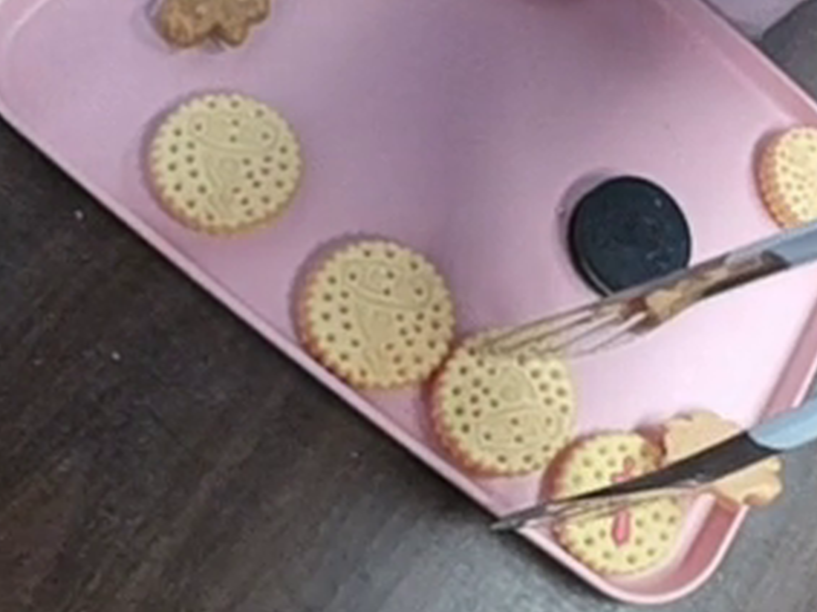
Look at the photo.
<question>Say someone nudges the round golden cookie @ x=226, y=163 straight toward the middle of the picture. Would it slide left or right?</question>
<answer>Right.</answer>
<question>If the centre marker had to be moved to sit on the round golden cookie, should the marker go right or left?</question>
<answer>Left.</answer>
